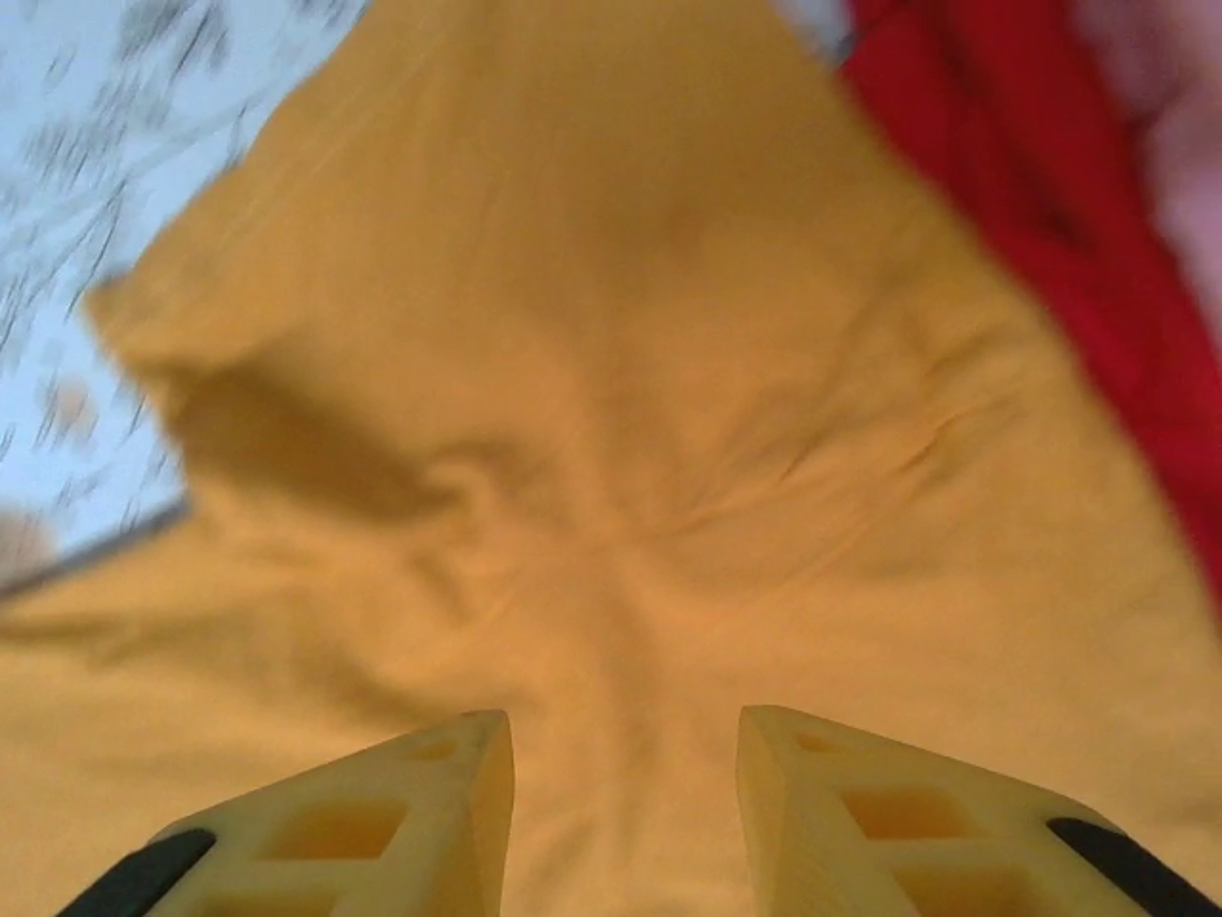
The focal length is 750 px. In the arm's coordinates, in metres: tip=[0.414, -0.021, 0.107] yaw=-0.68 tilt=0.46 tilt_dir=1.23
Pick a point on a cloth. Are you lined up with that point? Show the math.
Cloth: at (604, 409)
Where the gripper would land: (682, 598)
Gap right in the picture ≈ -0.019 m
Gap up in the picture ≈ 0.047 m
Picture right, in the arm's axes = (cos(yaw), sin(yaw)) = (cos(-0.68), sin(-0.68)) = (0.778, -0.629)
Picture up, in the arm's axes = (-sin(yaw), cos(yaw)) = (0.629, 0.778)
Move = gap right · picture right + gap up · picture up = -0.019 · (0.778, -0.629) + 0.047 · (0.629, 0.778) = (0.015, 0.049) m
Target = tip + move = (0.414, -0.021) + (0.015, 0.049) = (0.429, 0.028) m
Distance to move = √(0.015² + 0.049²) = 0.051 m
Lined up (within 0.02 m)? 0.051 ≥ 0.02, so no
